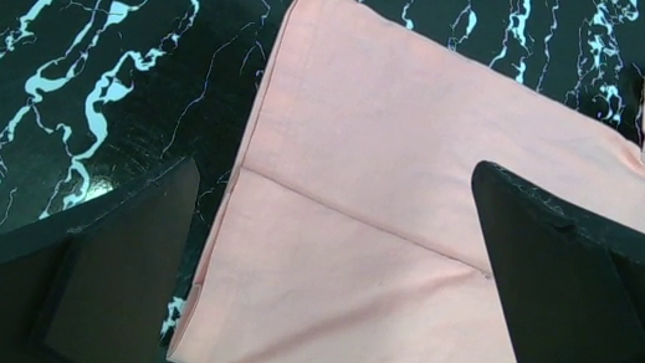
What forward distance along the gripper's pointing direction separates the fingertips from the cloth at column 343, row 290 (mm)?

56

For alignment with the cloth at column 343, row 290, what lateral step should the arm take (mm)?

3 to the right

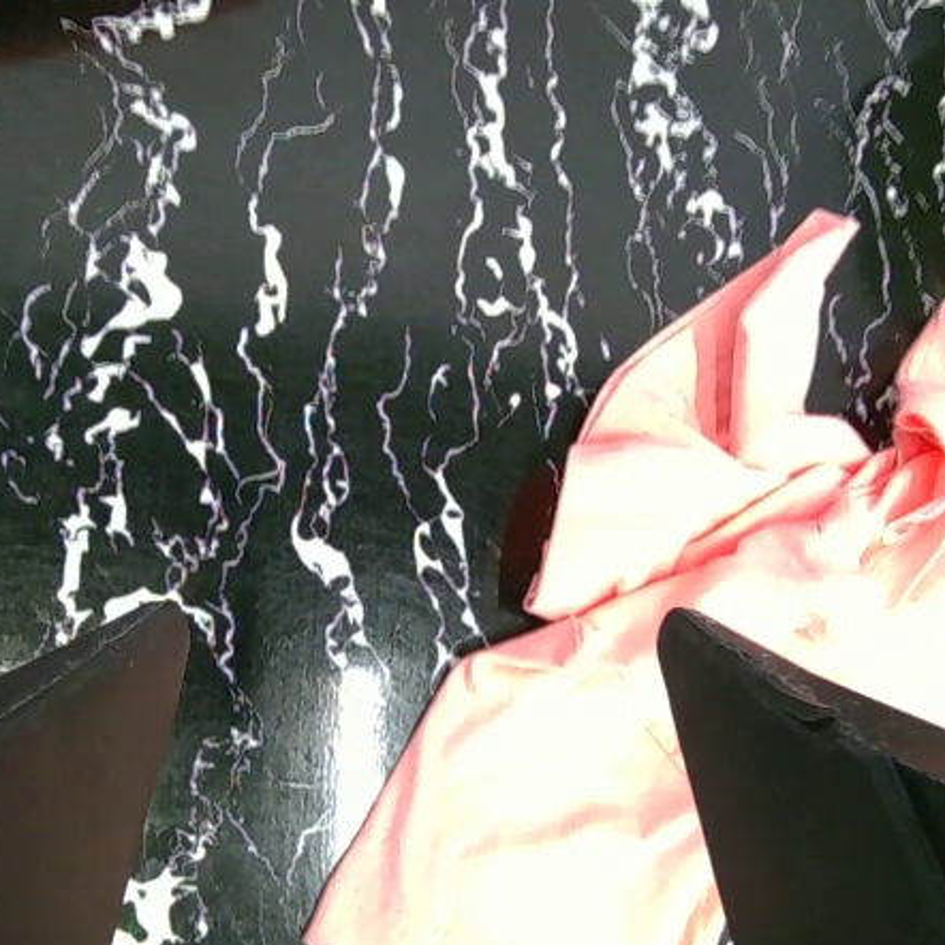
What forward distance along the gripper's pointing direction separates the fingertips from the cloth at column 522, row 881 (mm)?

33

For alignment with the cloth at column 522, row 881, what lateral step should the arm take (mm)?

41 to the right

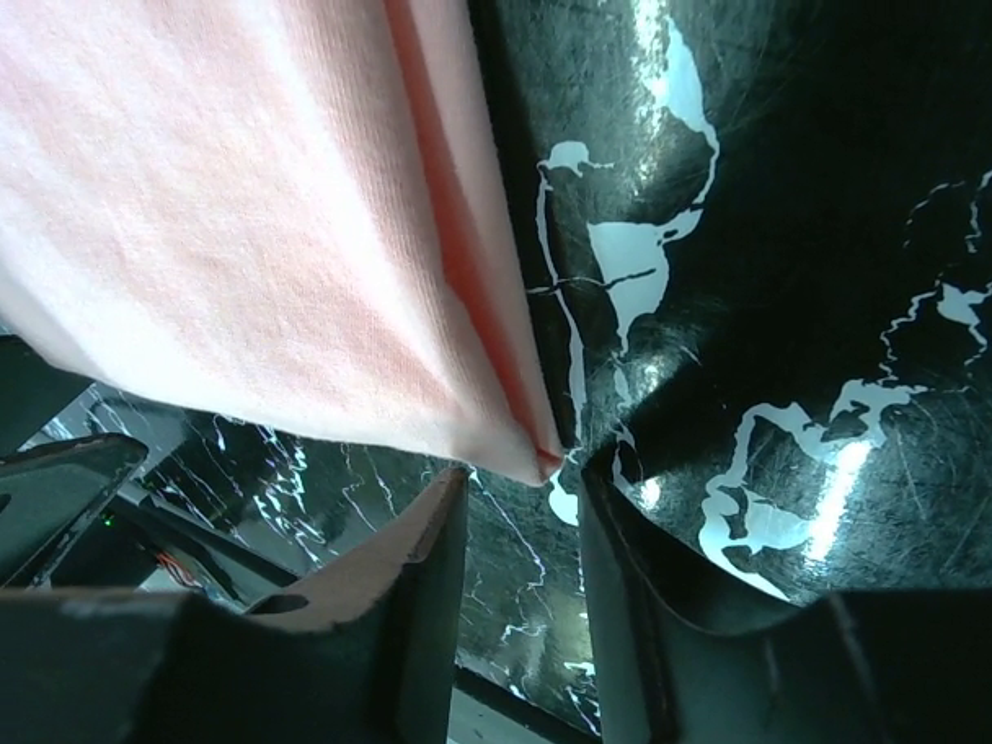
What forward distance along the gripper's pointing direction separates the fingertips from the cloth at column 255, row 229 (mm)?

20

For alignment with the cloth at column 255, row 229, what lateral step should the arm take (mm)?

50 to the left

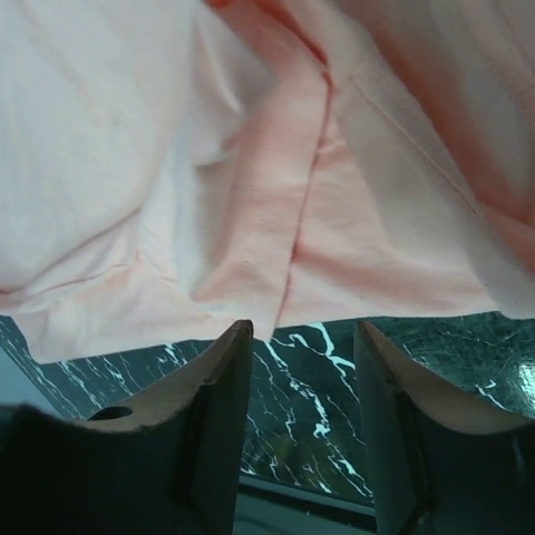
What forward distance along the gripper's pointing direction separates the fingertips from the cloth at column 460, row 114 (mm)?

53

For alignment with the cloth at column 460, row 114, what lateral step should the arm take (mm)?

53 to the right

